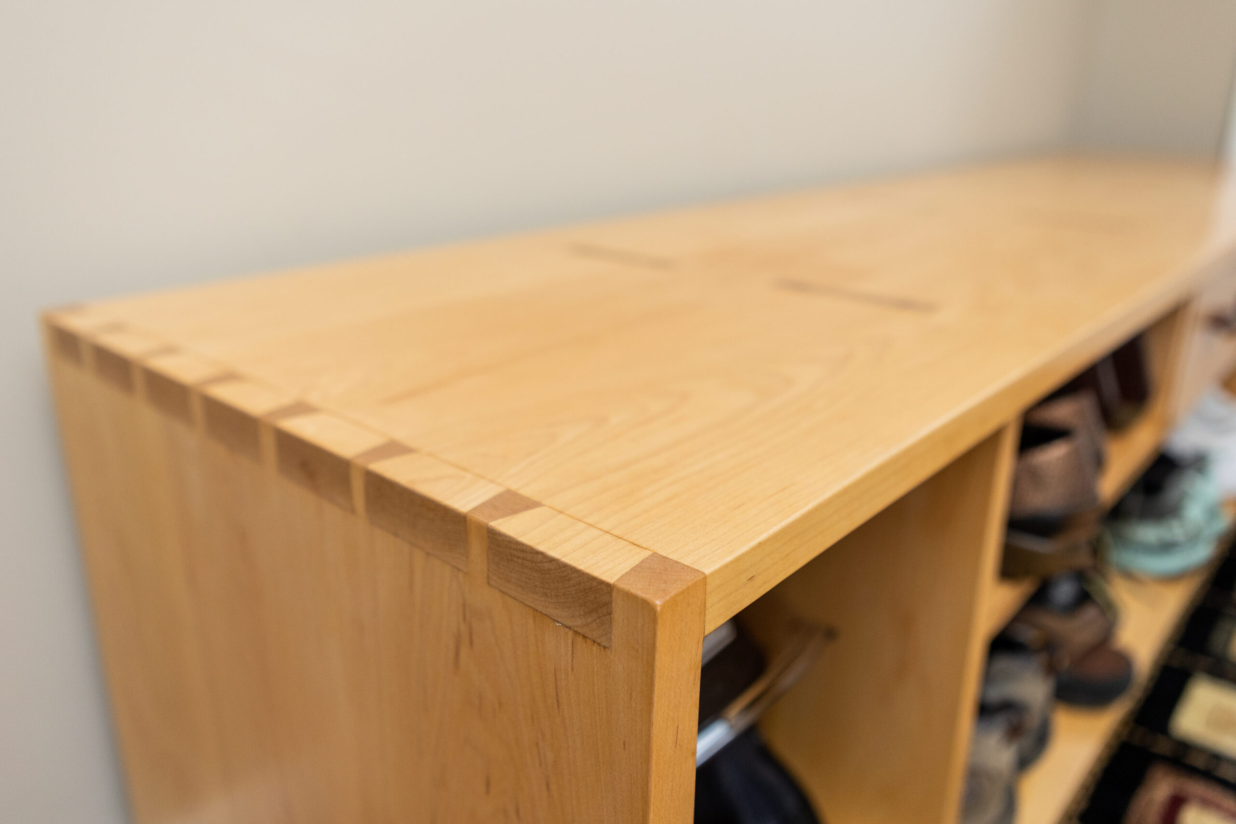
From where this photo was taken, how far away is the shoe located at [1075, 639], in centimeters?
141.1
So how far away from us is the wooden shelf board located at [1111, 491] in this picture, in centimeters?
129.7
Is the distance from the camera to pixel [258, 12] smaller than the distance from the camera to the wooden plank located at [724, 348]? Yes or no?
no
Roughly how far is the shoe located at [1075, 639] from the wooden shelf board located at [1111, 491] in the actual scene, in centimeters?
20.1
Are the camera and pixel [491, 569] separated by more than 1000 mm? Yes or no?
no
